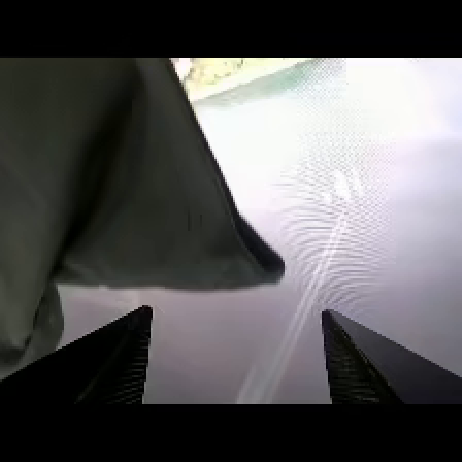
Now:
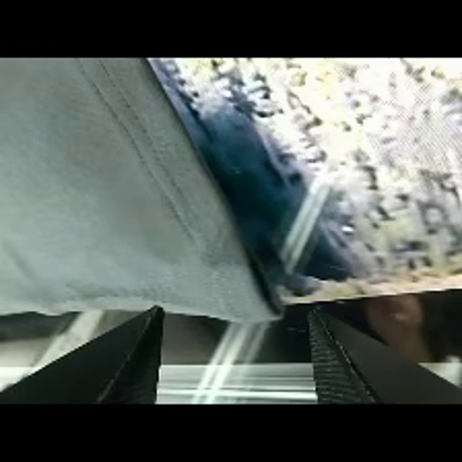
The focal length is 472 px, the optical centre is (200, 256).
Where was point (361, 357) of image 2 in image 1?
on the gripper
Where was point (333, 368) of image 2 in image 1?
on the gripper
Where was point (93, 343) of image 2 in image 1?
on the gripper
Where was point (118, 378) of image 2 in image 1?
on the gripper
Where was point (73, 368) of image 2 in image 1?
on the gripper
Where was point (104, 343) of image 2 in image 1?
on the gripper
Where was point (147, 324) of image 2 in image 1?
on the gripper
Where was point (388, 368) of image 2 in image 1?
on the gripper
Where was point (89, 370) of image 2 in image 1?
on the gripper
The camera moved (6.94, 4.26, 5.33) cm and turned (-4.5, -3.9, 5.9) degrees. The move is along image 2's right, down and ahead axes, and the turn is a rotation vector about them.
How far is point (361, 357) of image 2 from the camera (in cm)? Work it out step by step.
Same point in image 1: it moves with the camera, so can't triangulate
Depth ~ 13.3 cm
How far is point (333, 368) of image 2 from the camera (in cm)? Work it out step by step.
Same point in image 1: it moves with the camera, so can't triangulate
Depth ~ 14.0 cm
